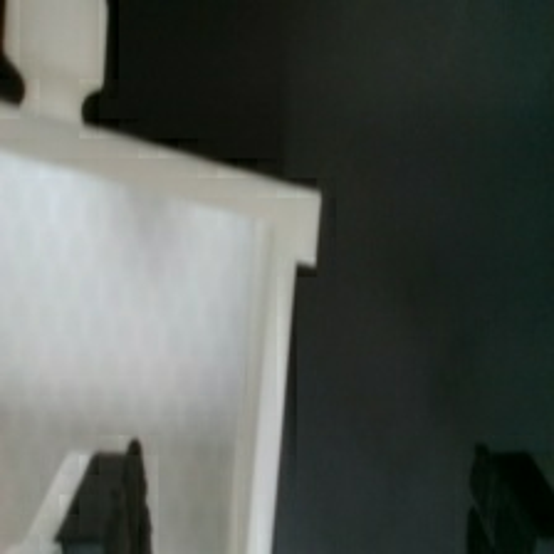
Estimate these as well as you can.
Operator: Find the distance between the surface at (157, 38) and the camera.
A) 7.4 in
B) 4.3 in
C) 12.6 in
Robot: B
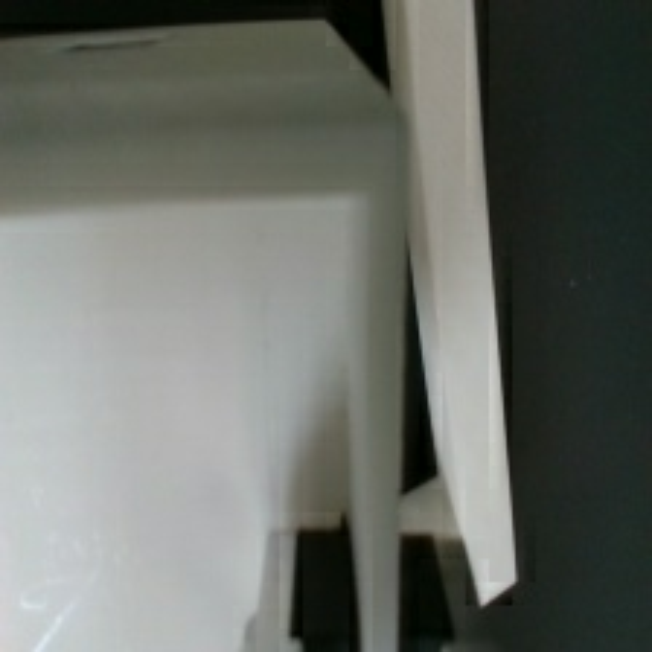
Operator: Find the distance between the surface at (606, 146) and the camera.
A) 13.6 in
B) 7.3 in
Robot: B
